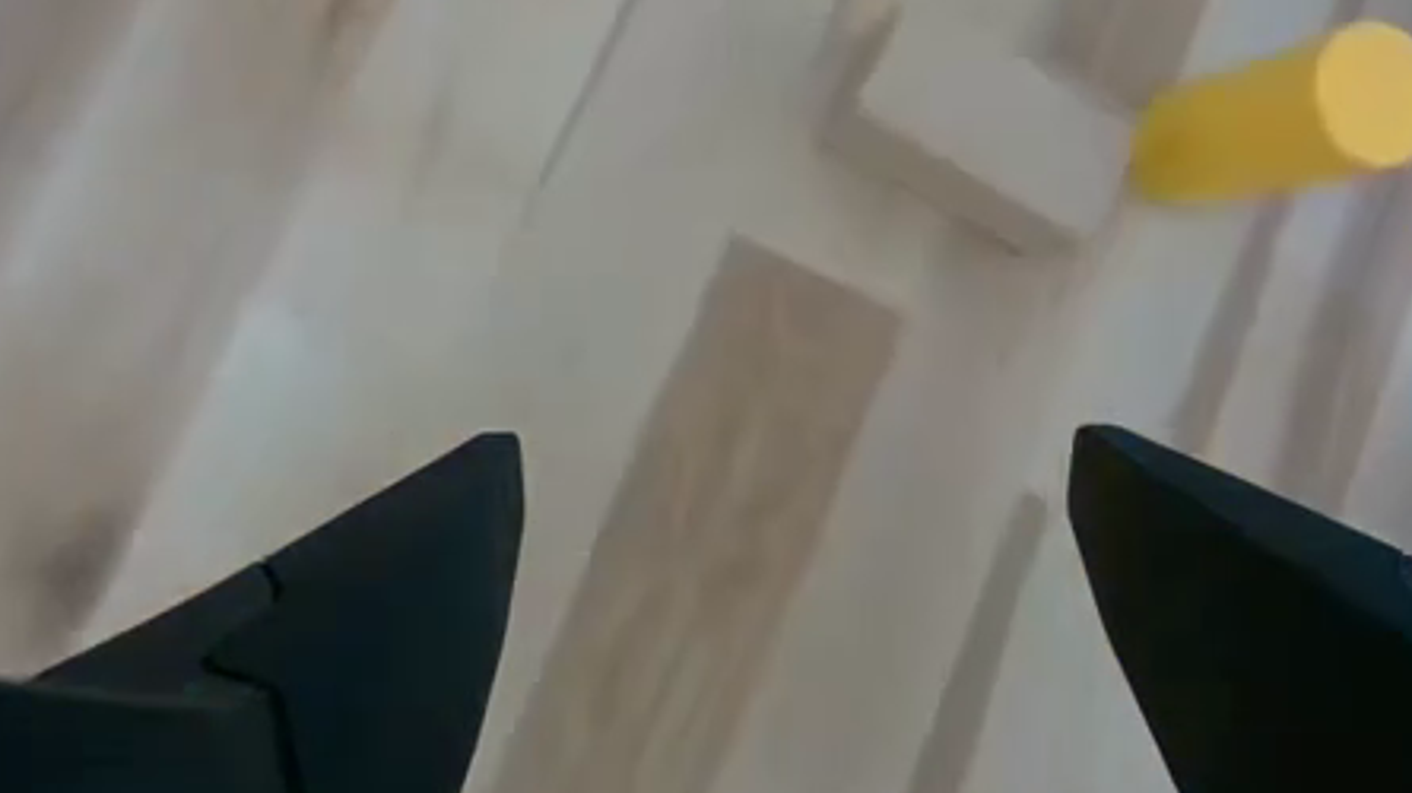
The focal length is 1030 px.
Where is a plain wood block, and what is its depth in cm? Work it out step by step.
Location: (963, 125)
Opposite edges: (871, 73), (1111, 205)
Apparent size = sqrt((1111 - 871)^2 + (205 - 73)^2) = 274 px
Physical size: about 6.0 cm
Depth = focal length * physical size / apparent size = 1030 * 6.0 / 274 = 22.6 cm
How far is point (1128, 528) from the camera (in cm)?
9.4
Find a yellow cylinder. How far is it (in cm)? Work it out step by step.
Location: (1273, 128)
Opposite edges: (1268, 58), (1296, 189)
Apparent size = sqrt((1296 - 1268)^2 + (189 - 58)^2) = 134 px
Physical size: about 2.8 cm
Depth = focal length * physical size / apparent size = 1030 * 2.8 / 134 = 21.5 cm
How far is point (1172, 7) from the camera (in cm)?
26.2
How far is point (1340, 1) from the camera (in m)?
0.27
